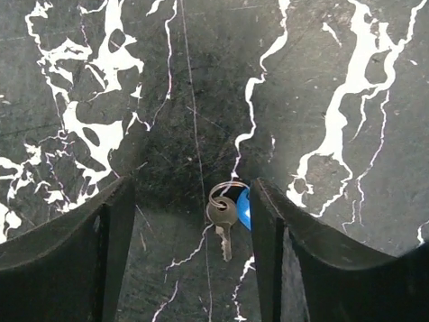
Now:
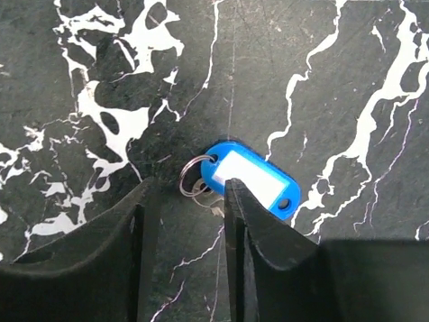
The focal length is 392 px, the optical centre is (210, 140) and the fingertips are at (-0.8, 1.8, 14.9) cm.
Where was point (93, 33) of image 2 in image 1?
[68, 62]
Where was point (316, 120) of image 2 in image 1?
[281, 120]
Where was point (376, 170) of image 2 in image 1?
[356, 167]
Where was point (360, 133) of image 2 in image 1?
[330, 129]
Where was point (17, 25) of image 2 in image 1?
[10, 62]
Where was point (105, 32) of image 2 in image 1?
[77, 59]
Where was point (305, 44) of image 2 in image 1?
[256, 49]
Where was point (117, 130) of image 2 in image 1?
[98, 142]
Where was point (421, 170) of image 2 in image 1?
[409, 165]
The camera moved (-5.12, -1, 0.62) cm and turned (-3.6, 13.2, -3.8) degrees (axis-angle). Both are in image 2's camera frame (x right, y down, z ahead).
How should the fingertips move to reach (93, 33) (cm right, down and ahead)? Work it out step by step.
Same point in image 1: (68, 62)
Lens distortion: small
With the camera's turn undone = (68, 62) rotated by (3.6, -13.2, 3.8) degrees = (-42, 11)
Disparity in x = -42 - 93 = -135 px
Pixels from centre = -42 - 210 = -252 px
Depth = (focal length * move right - pixels from centre * move ahead) / disparity = (392 * (-5.12) - (-252) * 0.62) / (-135) = (-2007.04 - (-156.24)) / (-135) = -1850.8 / (-135) = 13.7 cm
Right of the camera = (x - centre x) * depth / focal length = (93 - 210) * 13.7 / 392 = -4.1 cm
Down from the camera = (y - centre y) * depth / focal length = (33 - 140) * 13.7 / 392 = -3.7 cm
From the fingertips = (right, down, depth) - fingertips = (-4.1, -3.7, 13.7) - (-0.8, 1.8, 14.9) = (-3.3, -5.5, -1.2) cm
Between the fingers? no
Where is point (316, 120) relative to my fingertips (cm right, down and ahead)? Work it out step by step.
Same point in image 1: (281, 120)
Lens distortion: small
With the camera's turn undone = (281, 120) rotated by (3.6, -13.2, 3.8) degrees = (192, 97)
Disparity in x = 192 - 316 = -124 px
Pixels from centre = 192 - 210 = -18 px
Depth = (focal length * move right - pixels from centre * move ahead) / disparity = (392 * (-5.12) - (-18) * 0.62) / (-124) = (-2007.04 - (-11.16)) / (-124) = -1995.88 / (-124) = 16.1 cm
Right of the camera = (x - centre x) * depth / focal length = (316 - 210) * 16.1 / 392 = 4.4 cm
Down from the camera = (y - centre y) * depth / focal length = (120 - 140) * 16.1 / 392 = -0.8 cm
From the fingertips = (right, down, depth) - fingertips = (4.4, -0.8, 16.1) - (-0.8, 1.8, 14.9) = (5.2, -2.6, 1.2) cm
Between the fingers? no
